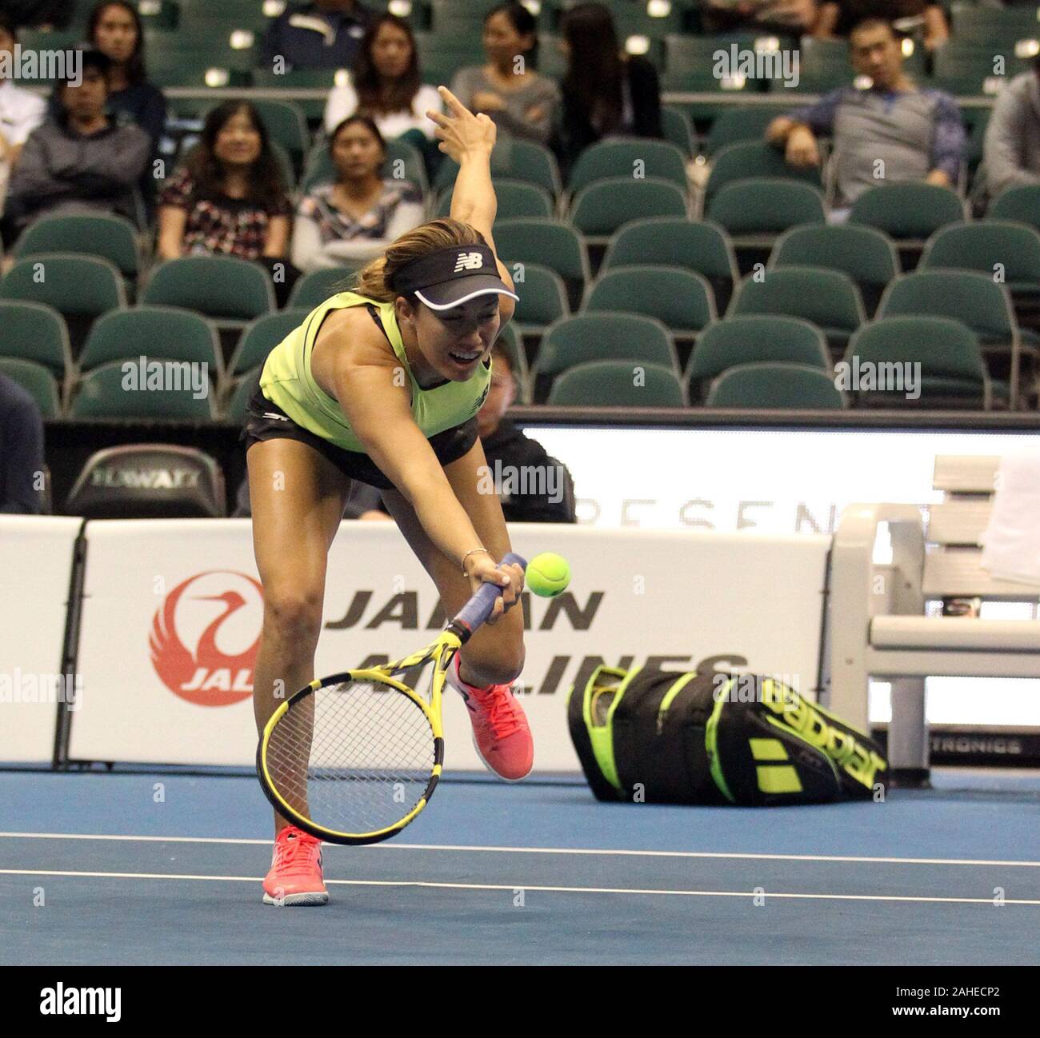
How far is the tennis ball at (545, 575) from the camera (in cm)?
439.5
